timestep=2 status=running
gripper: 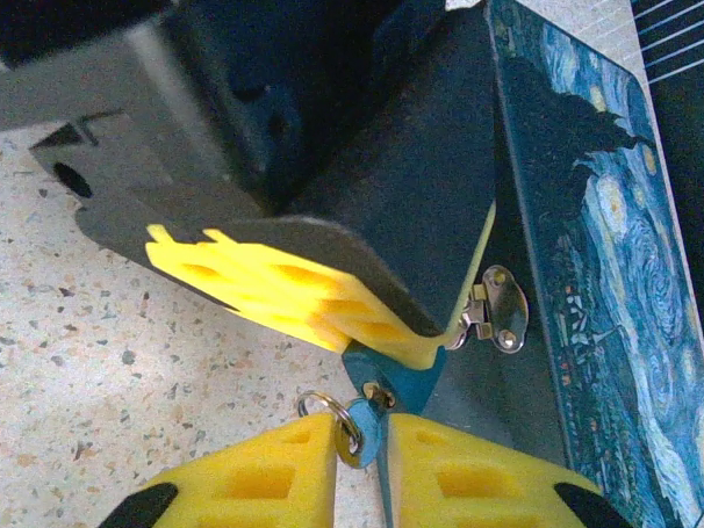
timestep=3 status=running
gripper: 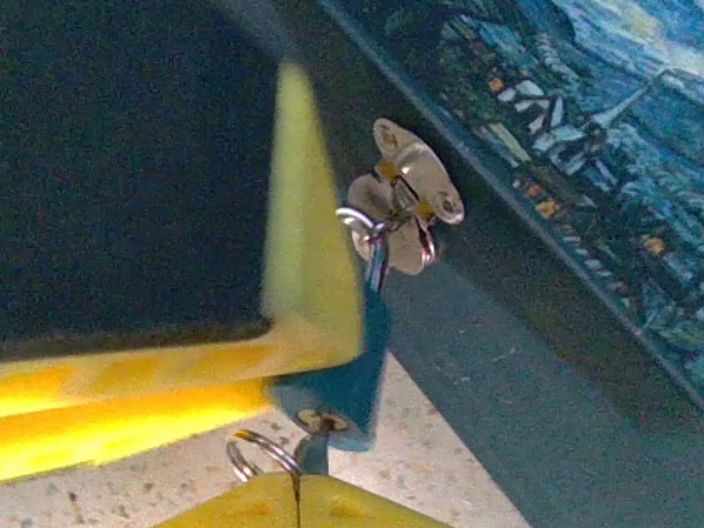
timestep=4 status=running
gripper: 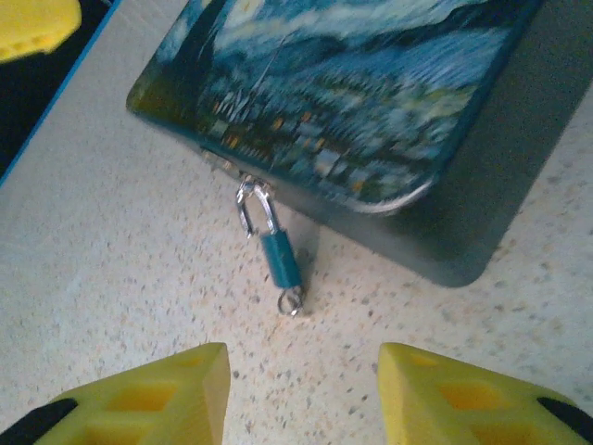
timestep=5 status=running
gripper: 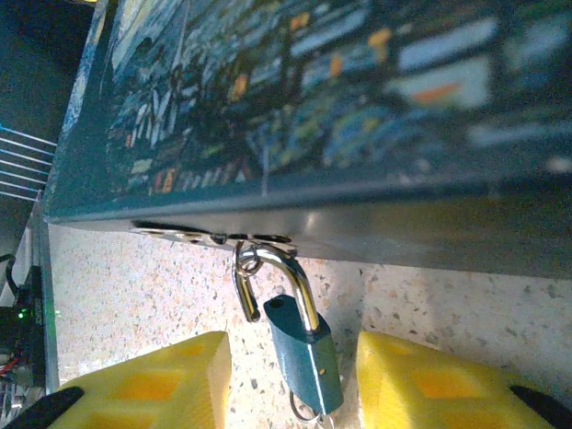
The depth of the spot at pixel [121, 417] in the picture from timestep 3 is 9.0 cm.
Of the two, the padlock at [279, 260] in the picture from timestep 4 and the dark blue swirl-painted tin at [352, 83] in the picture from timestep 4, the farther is the padlock.
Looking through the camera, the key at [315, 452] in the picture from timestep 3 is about 10.9 cm away.
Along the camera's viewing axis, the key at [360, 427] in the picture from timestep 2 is 9.4 cm out.
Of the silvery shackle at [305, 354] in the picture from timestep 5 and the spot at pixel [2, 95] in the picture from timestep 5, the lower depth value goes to the silvery shackle at [305, 354] in the picture from timestep 5.
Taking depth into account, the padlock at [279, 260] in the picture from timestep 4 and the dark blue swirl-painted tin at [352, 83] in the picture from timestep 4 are 8.0 cm apart.
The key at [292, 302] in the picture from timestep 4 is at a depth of 16.9 cm.
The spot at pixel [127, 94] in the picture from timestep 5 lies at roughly 7.9 cm from the camera.
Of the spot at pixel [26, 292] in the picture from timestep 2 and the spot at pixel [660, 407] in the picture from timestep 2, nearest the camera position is the spot at pixel [26, 292] in the picture from timestep 2.
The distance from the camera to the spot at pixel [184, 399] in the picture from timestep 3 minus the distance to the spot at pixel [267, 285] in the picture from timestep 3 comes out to 3.6 cm.
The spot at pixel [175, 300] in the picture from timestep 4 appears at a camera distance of 21.8 cm.
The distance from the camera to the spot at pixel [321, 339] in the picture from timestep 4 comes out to 15.6 cm.
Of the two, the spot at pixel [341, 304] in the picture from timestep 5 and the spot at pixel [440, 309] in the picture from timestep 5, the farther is the spot at pixel [341, 304] in the picture from timestep 5.
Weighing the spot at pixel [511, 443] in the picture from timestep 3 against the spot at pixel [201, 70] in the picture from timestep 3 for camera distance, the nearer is the spot at pixel [201, 70] in the picture from timestep 3.
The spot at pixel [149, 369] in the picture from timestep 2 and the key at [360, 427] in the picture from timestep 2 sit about 6.5 cm from each other.
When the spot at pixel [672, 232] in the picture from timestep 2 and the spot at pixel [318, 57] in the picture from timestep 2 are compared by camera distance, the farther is the spot at pixel [672, 232] in the picture from timestep 2.
